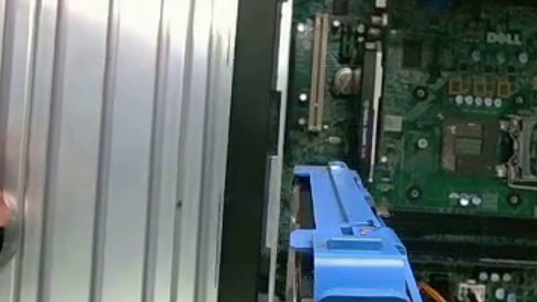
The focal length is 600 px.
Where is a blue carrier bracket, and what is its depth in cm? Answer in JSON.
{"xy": [362, 271], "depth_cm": 10.8}
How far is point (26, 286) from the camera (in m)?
0.454
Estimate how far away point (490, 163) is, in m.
0.446
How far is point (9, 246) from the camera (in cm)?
44.8
